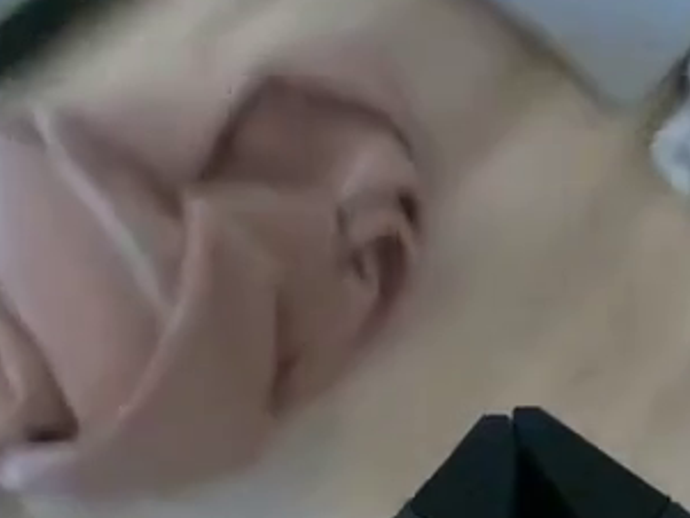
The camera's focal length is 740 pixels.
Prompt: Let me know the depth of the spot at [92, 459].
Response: About 25.5 centimeters

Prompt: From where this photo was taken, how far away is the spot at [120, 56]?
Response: About 37.0 centimeters

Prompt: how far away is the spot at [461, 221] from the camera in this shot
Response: About 34.1 centimeters

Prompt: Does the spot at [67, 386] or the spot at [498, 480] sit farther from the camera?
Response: The spot at [67, 386]

